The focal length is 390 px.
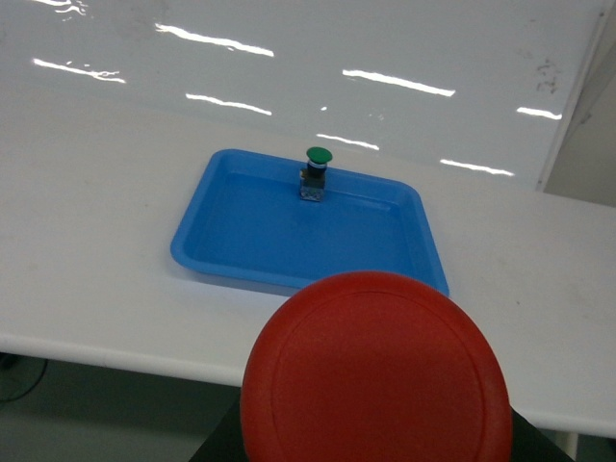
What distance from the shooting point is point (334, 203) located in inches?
23.32

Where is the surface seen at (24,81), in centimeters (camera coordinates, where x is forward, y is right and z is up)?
(69.1, -52.1, 28.1)

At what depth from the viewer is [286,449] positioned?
5.7 cm

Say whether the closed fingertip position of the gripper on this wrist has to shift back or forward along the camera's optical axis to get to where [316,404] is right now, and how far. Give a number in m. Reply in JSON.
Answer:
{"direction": "back", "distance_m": 0.033}

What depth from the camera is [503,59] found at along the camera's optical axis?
730 millimetres

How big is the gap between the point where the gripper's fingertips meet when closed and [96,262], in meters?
0.411

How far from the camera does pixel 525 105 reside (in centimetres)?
76.0

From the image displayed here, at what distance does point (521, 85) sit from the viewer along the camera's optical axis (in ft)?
2.454

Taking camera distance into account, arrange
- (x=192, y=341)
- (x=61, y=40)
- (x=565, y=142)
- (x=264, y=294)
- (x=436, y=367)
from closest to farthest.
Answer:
1. (x=436, y=367)
2. (x=192, y=341)
3. (x=264, y=294)
4. (x=61, y=40)
5. (x=565, y=142)

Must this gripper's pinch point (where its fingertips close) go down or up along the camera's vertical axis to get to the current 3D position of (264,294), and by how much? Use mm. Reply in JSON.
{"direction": "down", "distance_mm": 40}

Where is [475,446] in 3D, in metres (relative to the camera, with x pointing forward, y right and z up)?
(0.060, 0.025, -0.033)

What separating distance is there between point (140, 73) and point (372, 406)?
2.590ft

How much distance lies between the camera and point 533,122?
771 mm

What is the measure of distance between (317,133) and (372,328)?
2.359ft

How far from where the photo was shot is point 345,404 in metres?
0.067

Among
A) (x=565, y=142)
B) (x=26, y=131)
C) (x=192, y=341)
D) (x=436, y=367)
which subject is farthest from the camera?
(x=565, y=142)

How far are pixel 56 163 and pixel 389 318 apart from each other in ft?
2.037

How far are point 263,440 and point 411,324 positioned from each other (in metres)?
0.029

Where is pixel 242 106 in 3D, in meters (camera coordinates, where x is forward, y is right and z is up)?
(0.731, -0.139, 0.250)

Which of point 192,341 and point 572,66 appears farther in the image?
point 572,66

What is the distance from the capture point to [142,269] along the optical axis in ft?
1.407

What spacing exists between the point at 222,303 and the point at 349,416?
36.6 cm

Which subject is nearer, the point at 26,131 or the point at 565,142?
the point at 26,131

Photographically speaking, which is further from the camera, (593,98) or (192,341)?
(593,98)

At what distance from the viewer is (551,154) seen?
0.792 meters

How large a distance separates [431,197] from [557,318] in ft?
0.887

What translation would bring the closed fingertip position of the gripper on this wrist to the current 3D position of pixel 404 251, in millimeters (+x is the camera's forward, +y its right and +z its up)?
(445, 116, 4)
